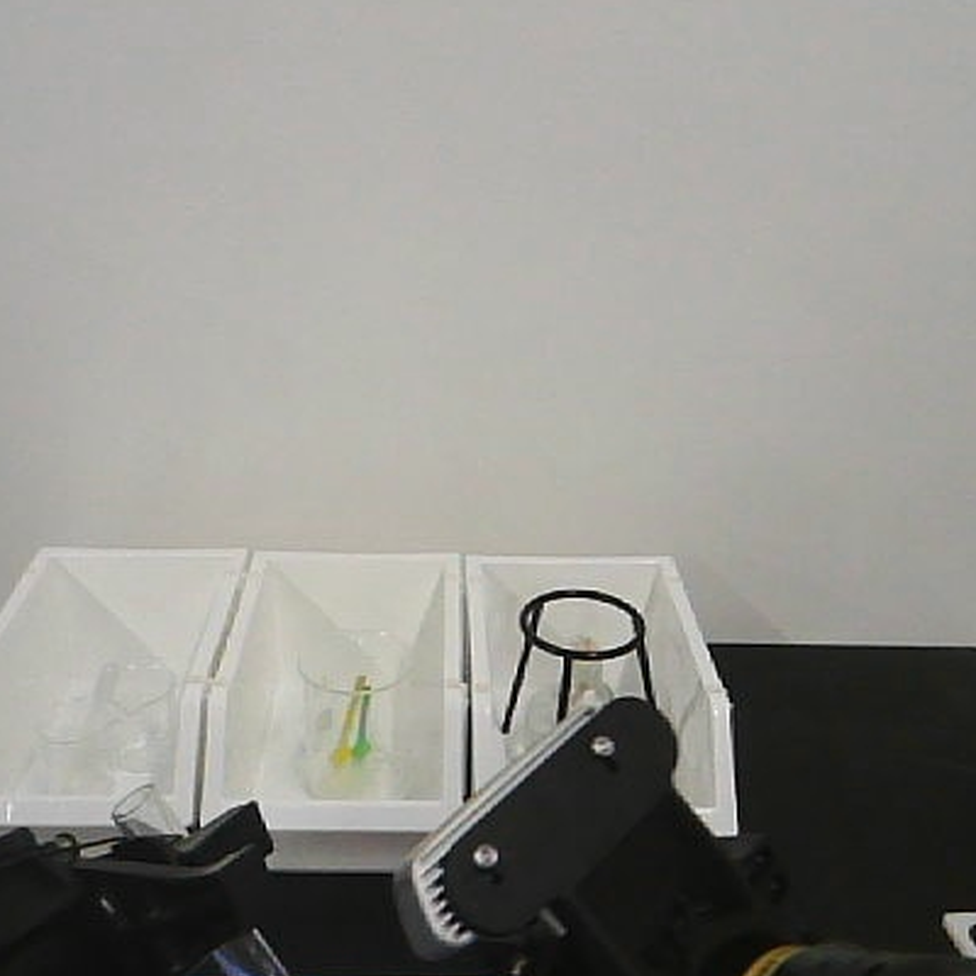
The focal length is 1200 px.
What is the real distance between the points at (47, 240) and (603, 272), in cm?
40.2
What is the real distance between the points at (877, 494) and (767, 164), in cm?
27.4
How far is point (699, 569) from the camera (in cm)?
95.7
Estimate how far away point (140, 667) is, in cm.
92.0
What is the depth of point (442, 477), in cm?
93.5
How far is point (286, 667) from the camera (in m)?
0.921
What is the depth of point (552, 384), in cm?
90.0
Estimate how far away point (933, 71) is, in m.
0.809
